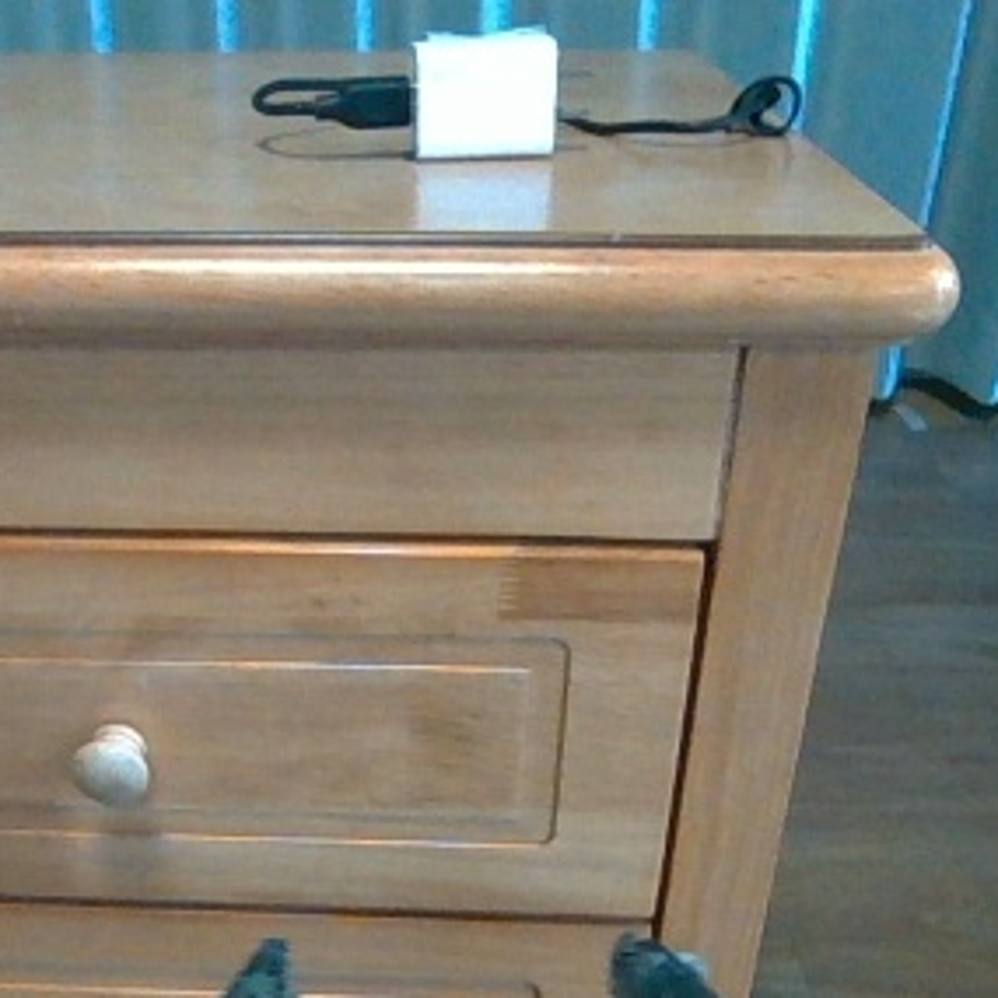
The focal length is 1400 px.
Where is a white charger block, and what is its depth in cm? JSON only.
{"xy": [481, 85], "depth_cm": 45.3}
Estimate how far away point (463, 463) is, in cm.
40.6
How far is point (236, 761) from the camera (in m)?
0.463
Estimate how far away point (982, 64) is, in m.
1.420
